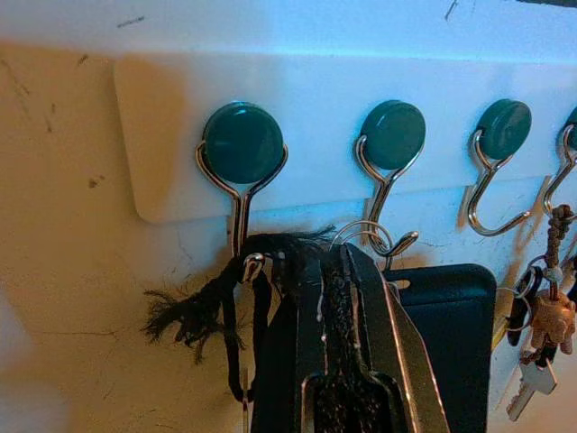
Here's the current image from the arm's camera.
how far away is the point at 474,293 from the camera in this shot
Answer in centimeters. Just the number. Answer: 13
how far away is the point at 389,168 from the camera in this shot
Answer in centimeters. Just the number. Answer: 11
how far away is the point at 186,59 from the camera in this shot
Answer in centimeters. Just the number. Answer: 8
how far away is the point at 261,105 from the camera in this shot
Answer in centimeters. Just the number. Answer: 9
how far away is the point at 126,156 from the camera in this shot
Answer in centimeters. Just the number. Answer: 9
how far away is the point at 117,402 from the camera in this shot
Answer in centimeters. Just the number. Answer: 12
